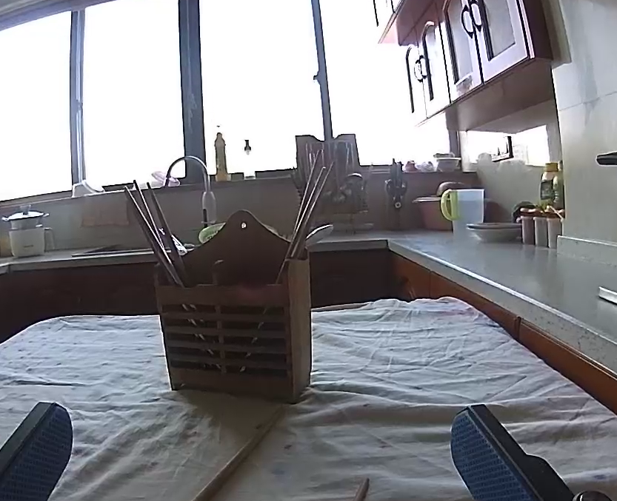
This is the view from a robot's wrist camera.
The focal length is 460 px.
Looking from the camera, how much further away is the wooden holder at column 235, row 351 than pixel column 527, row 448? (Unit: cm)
13.1 cm
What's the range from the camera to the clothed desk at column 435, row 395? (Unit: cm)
40.4 cm
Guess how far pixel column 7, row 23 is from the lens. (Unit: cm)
201.2 cm
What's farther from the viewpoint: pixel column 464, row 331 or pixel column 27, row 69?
pixel column 27, row 69
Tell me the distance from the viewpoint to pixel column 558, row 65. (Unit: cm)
89.3 cm
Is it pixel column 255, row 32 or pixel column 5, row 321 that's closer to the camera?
pixel column 5, row 321
